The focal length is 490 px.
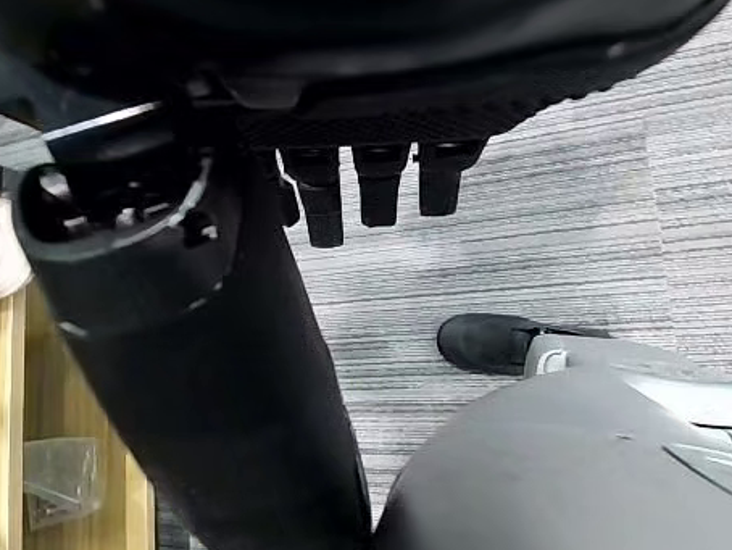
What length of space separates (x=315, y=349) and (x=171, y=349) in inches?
1.19

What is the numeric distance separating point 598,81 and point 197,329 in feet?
0.219

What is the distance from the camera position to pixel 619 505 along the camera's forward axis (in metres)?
0.101

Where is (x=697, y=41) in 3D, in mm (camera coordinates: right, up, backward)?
(377, 269, -586)

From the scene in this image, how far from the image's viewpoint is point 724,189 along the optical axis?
565 millimetres

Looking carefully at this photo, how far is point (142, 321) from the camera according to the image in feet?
0.229

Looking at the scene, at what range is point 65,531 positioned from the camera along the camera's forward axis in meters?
0.606

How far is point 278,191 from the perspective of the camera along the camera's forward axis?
0.286 feet

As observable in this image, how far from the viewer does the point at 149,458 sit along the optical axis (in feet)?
0.279

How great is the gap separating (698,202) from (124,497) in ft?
2.479

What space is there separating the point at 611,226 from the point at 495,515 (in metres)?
0.557

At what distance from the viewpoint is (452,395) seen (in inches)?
23.73

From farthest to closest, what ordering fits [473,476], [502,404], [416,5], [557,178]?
[557,178] > [502,404] > [473,476] > [416,5]

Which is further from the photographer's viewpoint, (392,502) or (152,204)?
(392,502)

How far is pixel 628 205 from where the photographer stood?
1.917 feet

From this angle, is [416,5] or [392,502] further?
[392,502]

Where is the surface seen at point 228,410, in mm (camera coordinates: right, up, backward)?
(-24, -23, -82)

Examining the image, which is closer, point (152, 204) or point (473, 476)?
point (152, 204)

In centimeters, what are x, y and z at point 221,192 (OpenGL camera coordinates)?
(-2.2, 1.2, -7.1)

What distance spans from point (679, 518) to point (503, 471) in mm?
33

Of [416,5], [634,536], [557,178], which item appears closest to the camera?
[416,5]

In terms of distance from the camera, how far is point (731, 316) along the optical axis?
0.553m
